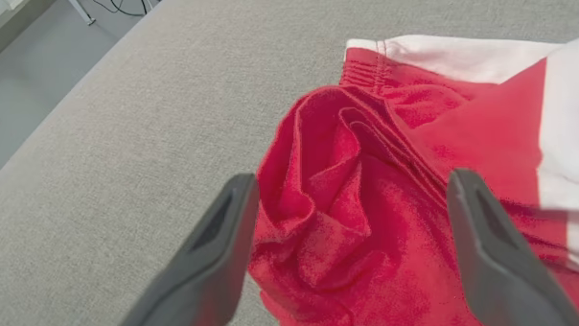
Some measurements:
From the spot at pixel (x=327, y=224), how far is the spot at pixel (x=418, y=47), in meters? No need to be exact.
0.10
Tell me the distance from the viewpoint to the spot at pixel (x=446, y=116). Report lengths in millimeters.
154
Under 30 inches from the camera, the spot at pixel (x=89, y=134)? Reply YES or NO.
YES
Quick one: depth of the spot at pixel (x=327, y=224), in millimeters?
136
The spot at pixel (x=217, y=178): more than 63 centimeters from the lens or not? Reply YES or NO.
NO
